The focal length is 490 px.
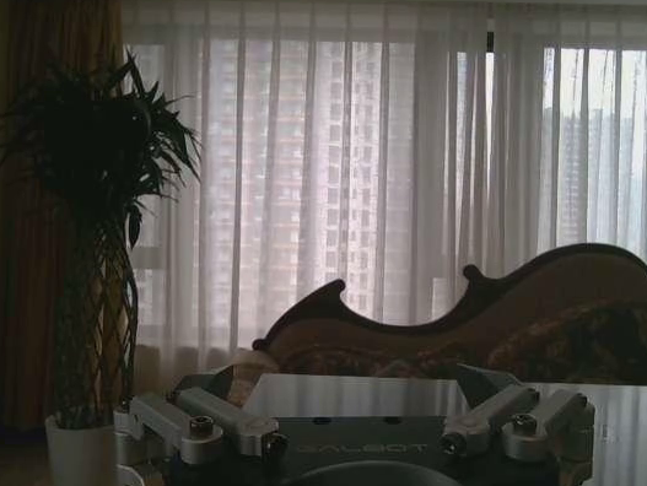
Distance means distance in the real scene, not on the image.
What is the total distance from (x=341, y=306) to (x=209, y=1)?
1.780 metres

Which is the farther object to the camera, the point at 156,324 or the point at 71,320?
the point at 156,324

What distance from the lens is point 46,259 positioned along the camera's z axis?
238.7cm

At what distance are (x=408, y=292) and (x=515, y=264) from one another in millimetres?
581

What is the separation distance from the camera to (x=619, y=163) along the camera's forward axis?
2601mm

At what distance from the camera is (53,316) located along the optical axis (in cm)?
238.0

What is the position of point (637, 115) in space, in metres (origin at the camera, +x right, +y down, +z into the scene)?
(1.680, -0.678, 2.611)

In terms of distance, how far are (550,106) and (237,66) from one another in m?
1.681

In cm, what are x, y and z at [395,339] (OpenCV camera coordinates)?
(28.5, 38.1, 190.0)

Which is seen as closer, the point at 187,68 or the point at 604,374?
the point at 604,374

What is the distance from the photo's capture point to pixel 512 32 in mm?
2628

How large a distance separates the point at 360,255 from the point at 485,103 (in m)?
1.051

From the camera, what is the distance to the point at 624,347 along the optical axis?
65.76 inches

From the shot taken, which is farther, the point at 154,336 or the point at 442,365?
the point at 154,336

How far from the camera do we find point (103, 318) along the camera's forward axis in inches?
94.77

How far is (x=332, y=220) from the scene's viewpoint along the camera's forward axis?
8.422 ft

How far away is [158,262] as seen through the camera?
257.9 centimetres

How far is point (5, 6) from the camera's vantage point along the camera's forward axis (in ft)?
7.866

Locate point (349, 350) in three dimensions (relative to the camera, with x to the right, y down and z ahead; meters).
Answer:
(0.094, 0.396, 1.768)

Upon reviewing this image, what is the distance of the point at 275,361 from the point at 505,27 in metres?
2.134

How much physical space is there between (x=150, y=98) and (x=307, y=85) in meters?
0.946
